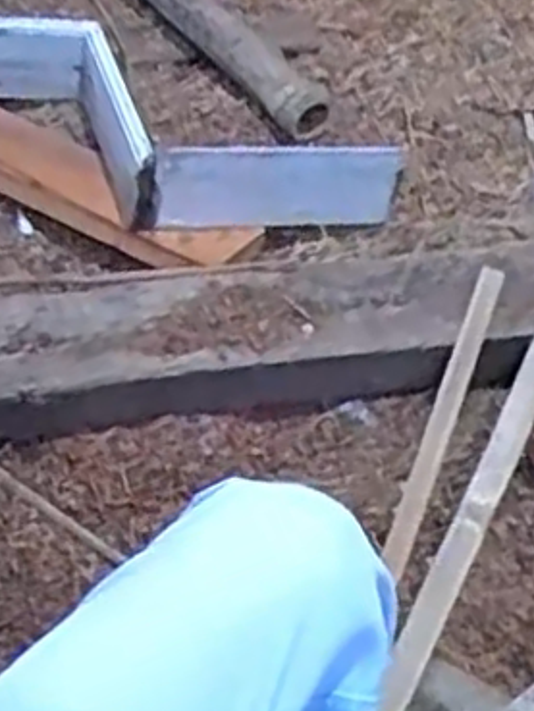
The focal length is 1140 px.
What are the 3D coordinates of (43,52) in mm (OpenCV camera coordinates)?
(-243, -328, 1240)

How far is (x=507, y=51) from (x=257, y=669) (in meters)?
1.06

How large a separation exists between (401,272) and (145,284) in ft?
0.80

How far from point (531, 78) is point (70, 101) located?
1.769 feet

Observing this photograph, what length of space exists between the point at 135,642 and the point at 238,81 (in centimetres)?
88.2

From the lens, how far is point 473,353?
1073mm

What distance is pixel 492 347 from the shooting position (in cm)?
107.6

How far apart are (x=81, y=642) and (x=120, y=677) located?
0.02 m

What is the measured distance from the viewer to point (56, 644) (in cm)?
50.0

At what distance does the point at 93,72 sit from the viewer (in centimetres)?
126.4

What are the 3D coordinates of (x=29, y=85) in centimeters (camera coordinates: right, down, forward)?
(-26.4, -30.0, 127.1)

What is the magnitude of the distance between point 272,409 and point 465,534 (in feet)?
0.72

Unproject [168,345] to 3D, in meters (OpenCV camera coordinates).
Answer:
(-0.088, -0.008, 1.015)

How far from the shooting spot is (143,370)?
1004mm

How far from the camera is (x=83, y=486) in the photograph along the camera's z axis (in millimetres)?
1026

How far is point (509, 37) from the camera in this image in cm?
139.4

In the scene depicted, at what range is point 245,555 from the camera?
510 mm

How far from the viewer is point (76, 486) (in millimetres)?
1026
